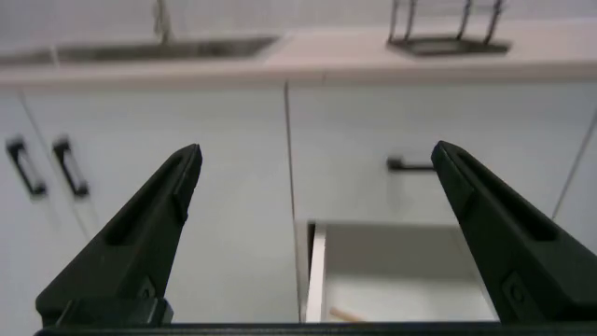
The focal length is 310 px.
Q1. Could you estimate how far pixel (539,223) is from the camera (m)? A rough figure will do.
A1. 0.08 m.

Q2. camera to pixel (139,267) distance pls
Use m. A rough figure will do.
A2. 0.08 m.

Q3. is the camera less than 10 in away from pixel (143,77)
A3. Nope.

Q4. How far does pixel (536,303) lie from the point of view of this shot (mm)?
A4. 73 mm.

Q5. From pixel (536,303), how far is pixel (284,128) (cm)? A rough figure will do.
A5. 44 cm.

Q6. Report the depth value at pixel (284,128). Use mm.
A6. 494 mm.

